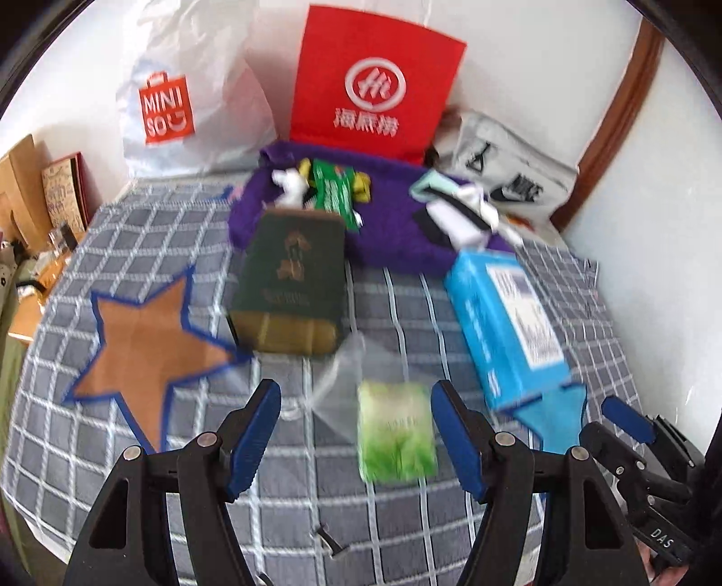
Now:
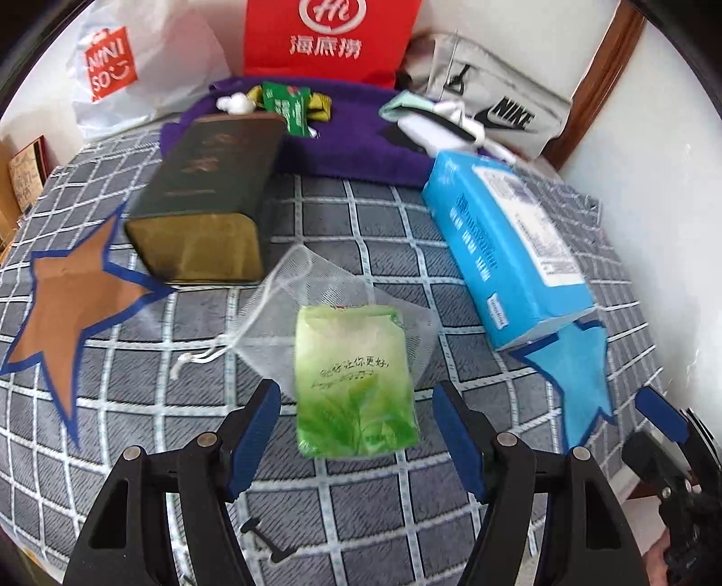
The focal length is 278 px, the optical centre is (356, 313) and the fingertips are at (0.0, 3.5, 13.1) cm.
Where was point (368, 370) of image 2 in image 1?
[407, 425]
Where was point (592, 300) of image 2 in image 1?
[570, 371]
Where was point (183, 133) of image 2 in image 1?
[254, 218]
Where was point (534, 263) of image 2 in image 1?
[523, 350]
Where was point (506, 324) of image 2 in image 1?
[499, 393]
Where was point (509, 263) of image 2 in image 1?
[505, 352]
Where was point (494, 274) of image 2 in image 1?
[494, 356]
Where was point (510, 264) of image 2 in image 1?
[505, 352]
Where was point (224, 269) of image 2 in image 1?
[297, 345]
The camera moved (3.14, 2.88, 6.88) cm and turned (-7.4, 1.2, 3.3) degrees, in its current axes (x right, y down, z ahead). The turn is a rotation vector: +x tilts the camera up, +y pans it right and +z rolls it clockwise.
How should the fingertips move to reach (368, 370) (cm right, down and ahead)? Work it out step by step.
Match in image 1: (407, 425)
Lens distortion: too large to triangulate
Estimated depth ≈ 12.7 cm
Right of the camera = (x - centre x) · depth / focal length = (368 - 356) · 12.7 / 278 = 0.5 cm
Down from the camera = (y - centre y) · depth / focal length = (370 - 313) · 12.7 / 278 = 2.6 cm
Offset = (right, down, depth) - fingertips = (0.5, 2.6, 12.7) - (0.0, 3.5, 13.1) = (0.5, -0.9, -0.4) cm
Would closing now pinch that exact spot? yes
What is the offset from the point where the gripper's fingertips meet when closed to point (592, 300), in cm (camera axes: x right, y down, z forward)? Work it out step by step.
Match in image 1: (570, 371)
Lens distortion: large, but it mostly cancels out here
With the camera's turn undone = (570, 371) rotated by (7.4, -1.2, -3.3) degrees = (560, 322)
Disparity in x = 560 - 592 = -32 px
Pixels from centre = 560 - 356 = 204 px
Depth = (focal length · move right - pixels from centre · move ahead) / disparity = (278 · 3.14 - 204 · 6.88) / (-32) = (872.92 - 1403.52) / (-32) = -530.6 / (-32) = 16.6 cm
Right of the camera ≈ 19.2 cm
Down from the camera ≈ -1.1 cm
Offset = (right, down, depth) - fingertips = (19.2, -1.1, 16.6) - (0.0, 3.5, 13.1) = (19.2, -4.6, 3.5) cm
Would closing now pinch that exact spot? no
